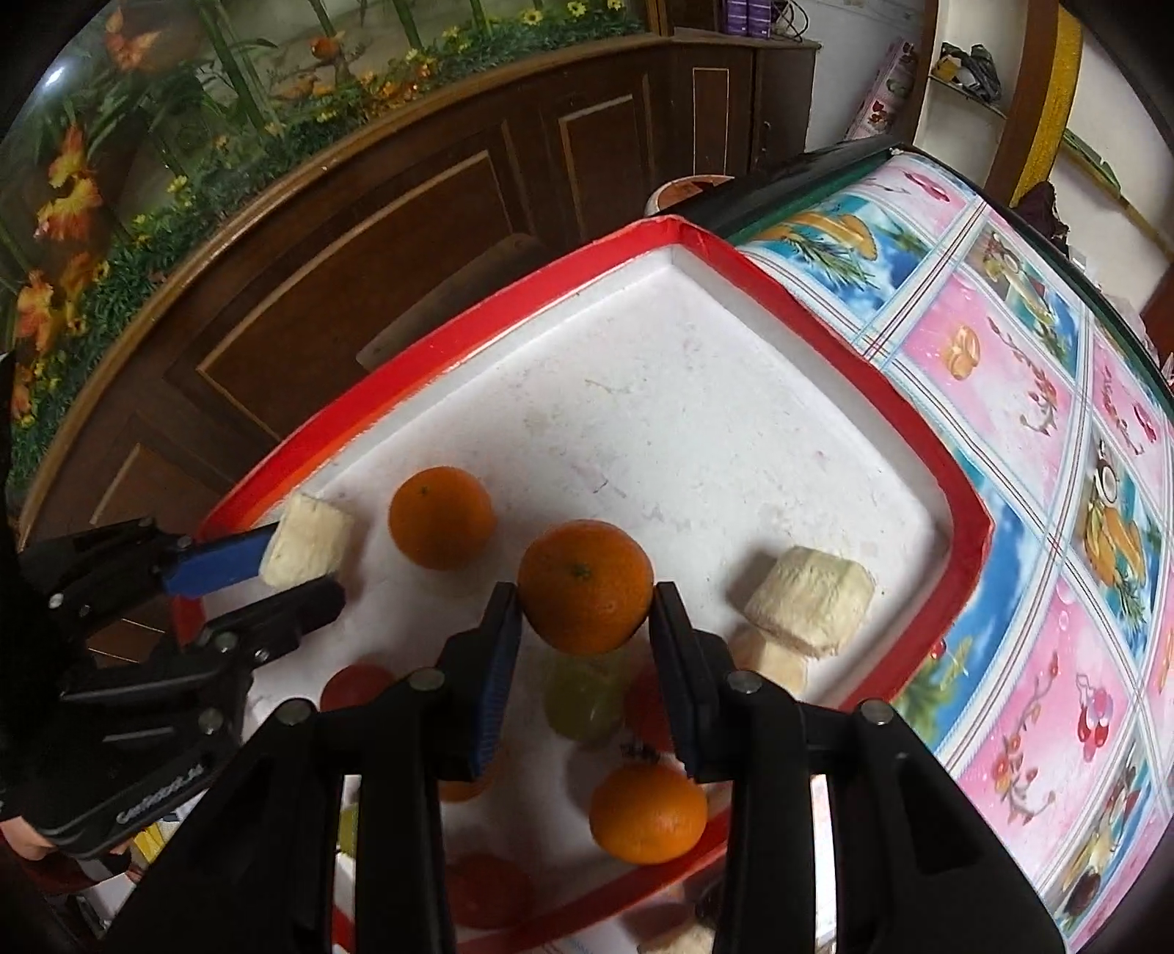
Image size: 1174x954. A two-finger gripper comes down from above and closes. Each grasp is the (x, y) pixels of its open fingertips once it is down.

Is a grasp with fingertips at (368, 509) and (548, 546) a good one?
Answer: Yes

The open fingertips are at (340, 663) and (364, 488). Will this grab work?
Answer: No

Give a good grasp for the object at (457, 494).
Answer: [[401, 591], [500, 465]]

